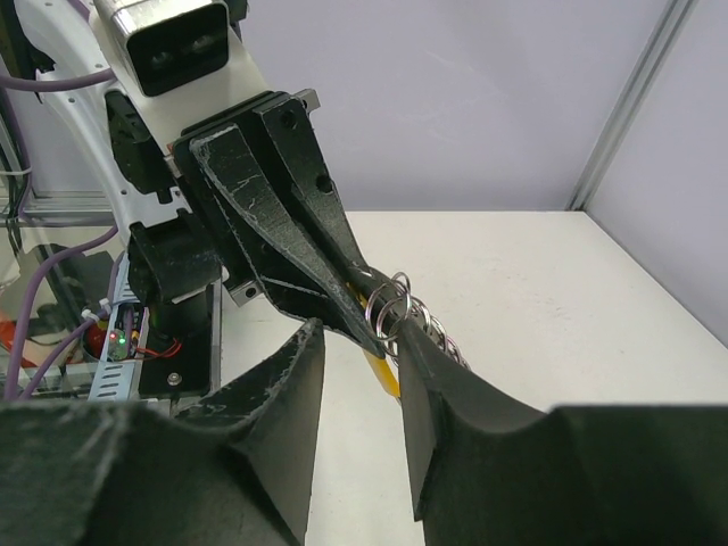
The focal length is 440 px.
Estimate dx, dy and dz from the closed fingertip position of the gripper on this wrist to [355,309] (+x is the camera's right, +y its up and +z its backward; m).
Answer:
(-0.003, 0.003, -0.045)

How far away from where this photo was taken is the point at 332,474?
1.361 feet

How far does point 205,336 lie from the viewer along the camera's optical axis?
51.2 cm

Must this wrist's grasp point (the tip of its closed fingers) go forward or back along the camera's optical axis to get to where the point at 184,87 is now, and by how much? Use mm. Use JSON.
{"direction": "forward", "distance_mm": 42}

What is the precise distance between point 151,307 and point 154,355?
0.177 feet

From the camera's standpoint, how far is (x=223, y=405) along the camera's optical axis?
0.250ft

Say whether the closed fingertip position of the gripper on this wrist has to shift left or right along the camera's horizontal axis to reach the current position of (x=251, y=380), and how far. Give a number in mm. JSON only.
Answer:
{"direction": "left", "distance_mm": 22}

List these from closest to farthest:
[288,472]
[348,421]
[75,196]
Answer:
[288,472] < [348,421] < [75,196]

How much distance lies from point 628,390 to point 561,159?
49.7 centimetres

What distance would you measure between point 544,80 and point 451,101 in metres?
0.168

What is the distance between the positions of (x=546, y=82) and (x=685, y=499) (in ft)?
2.807

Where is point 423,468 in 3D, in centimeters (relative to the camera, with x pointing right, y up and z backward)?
(1.1, -3.8, -8.7)

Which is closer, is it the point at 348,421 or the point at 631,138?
the point at 348,421

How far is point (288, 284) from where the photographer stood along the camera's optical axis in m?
0.223

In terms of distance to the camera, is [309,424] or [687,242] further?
[687,242]

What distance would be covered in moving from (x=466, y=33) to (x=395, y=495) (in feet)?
2.121

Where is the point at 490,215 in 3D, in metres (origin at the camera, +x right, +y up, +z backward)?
(0.233, 0.113, -0.824)

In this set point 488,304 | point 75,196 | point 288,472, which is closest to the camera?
point 288,472

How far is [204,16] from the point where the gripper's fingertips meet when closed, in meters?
0.132

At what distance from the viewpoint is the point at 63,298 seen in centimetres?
79.6

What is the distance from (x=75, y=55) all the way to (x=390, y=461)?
1.492ft

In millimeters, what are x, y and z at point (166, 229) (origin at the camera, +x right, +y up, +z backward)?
(-195, 46, -431)

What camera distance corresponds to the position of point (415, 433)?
3.91 inches

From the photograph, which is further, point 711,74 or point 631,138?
point 631,138

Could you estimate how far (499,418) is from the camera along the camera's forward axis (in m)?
0.071

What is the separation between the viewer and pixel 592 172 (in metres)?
0.884

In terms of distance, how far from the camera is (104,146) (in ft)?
1.393
